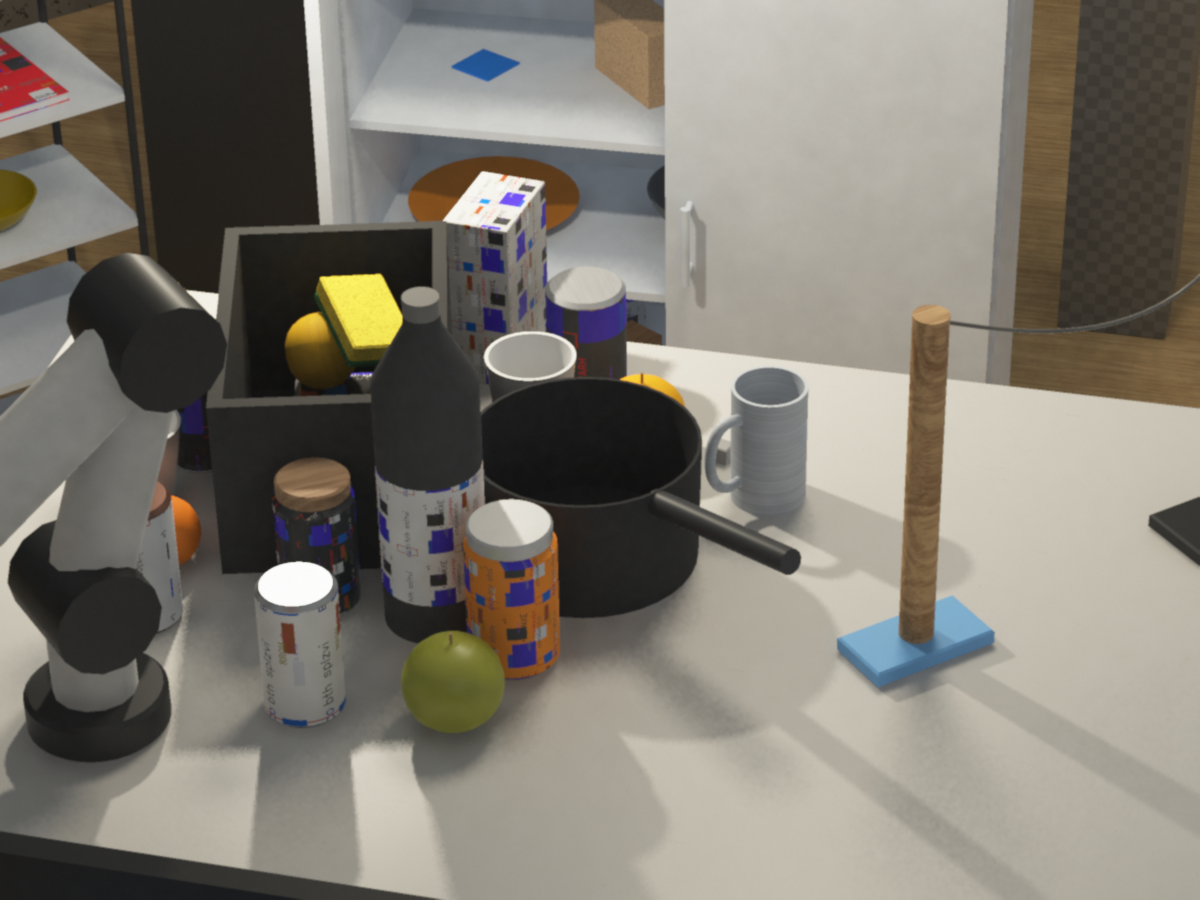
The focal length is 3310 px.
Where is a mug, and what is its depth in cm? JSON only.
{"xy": [764, 441], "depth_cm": 285.4}
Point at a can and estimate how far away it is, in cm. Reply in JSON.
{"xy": [590, 319], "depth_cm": 299.3}
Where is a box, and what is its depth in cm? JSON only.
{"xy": [497, 263], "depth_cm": 300.4}
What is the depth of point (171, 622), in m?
2.767
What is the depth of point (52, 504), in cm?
292.8
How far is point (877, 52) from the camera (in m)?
3.681
